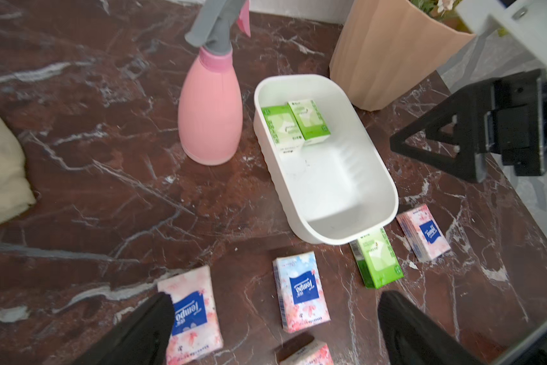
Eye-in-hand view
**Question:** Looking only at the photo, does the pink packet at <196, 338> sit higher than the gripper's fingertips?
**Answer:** No

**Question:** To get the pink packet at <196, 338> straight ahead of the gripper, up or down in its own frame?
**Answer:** down

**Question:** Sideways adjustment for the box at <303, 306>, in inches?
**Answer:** 1.3 right

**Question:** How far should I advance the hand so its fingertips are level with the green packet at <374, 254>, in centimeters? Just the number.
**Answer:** 16.3

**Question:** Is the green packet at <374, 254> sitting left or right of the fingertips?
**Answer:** right

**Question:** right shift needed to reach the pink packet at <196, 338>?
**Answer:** No

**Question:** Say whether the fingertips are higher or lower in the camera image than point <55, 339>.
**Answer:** Higher

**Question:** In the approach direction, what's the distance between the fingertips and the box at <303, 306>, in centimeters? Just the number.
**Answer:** 9.8

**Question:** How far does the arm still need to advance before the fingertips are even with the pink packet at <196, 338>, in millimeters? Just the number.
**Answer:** 58

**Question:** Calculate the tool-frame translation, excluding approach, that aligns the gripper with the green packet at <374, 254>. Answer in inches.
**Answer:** 5.4 right; 5.3 down

